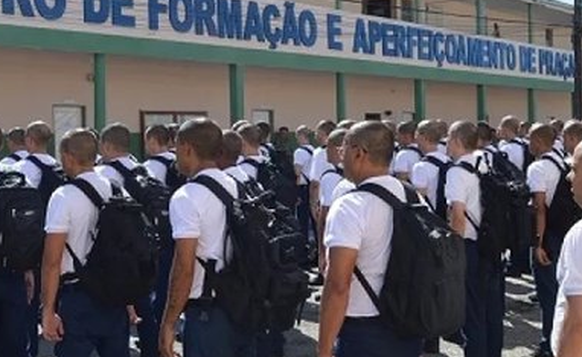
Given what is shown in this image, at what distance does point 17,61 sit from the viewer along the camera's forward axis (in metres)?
17.4

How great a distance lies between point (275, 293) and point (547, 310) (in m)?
3.85

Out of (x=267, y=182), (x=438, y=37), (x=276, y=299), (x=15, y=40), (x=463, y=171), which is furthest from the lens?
(x=438, y=37)

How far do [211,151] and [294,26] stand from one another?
1736 cm

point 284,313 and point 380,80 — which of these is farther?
point 380,80

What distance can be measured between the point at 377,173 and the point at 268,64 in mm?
17041

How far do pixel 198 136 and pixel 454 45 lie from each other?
23139 millimetres

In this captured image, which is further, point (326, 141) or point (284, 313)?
point (326, 141)

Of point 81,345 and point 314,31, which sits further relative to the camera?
point 314,31

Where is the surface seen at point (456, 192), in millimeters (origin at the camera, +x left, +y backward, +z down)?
(-1120, -6490, 100)

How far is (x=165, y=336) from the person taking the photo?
447 centimetres

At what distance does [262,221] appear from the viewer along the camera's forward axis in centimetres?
447

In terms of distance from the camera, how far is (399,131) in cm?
963

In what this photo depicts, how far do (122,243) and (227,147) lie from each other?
785 mm

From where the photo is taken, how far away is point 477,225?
21.9 ft

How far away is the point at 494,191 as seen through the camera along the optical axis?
680 centimetres

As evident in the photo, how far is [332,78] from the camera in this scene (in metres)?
25.0

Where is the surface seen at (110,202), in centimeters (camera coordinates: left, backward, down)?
(96, -498, 12)

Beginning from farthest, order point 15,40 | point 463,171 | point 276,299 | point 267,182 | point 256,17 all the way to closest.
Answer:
point 256,17 → point 15,40 → point 267,182 → point 463,171 → point 276,299

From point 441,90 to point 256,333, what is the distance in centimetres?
2545

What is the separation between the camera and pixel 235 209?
4455 mm

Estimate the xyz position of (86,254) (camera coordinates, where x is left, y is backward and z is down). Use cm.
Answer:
(109, -498, 40)

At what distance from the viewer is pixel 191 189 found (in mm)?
4440
